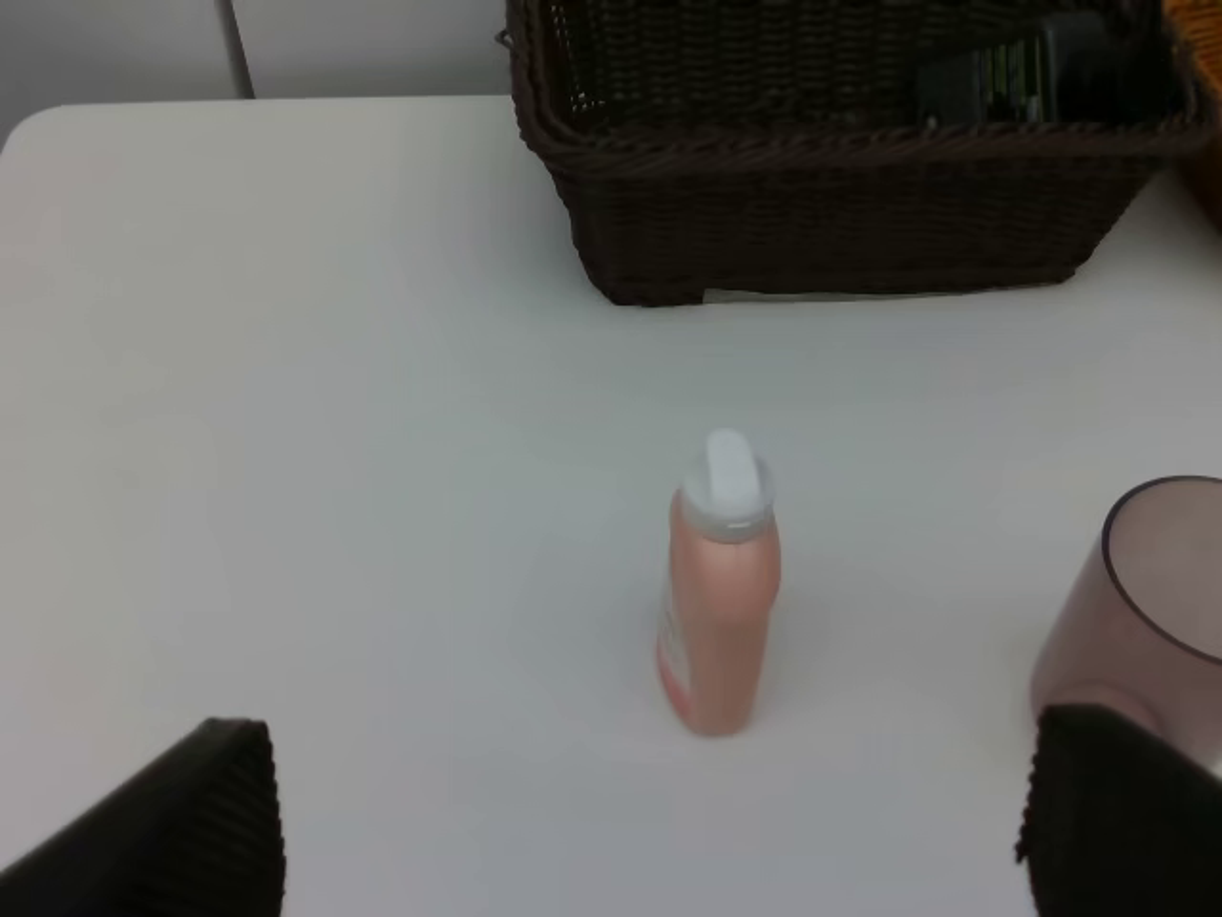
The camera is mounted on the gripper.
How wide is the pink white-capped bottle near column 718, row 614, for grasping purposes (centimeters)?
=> 3.5 cm
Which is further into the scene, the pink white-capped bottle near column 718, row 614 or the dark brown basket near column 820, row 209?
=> the dark brown basket
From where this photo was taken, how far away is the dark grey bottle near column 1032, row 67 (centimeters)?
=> 49.3 cm
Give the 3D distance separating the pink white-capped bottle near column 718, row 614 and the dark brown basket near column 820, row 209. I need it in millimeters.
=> 211 mm
